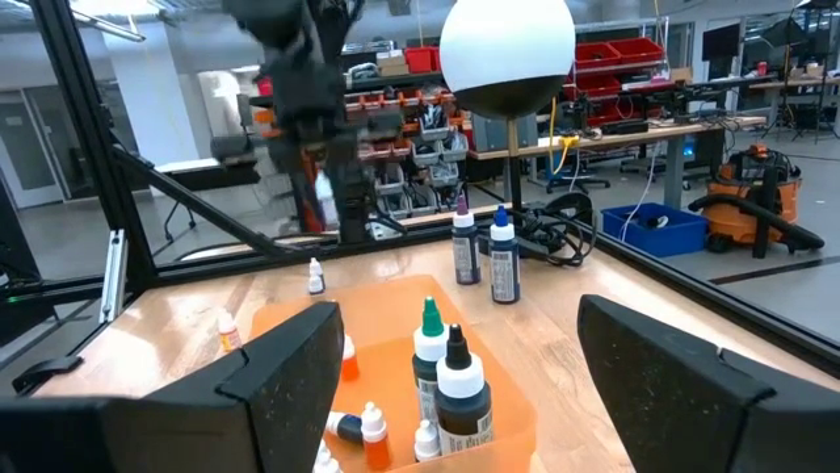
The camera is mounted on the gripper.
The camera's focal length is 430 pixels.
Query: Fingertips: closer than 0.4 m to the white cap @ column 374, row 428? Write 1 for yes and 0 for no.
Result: 1
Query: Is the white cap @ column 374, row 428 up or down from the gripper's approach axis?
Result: down
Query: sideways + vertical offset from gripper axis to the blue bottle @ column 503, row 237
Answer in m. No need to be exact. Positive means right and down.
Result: 0.08, 0.12
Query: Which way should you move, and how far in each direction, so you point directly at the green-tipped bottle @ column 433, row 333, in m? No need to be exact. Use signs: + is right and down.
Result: 0.00, 0.10
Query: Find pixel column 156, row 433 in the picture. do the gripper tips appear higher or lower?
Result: higher
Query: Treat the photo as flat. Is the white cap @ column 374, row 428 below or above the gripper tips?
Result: below
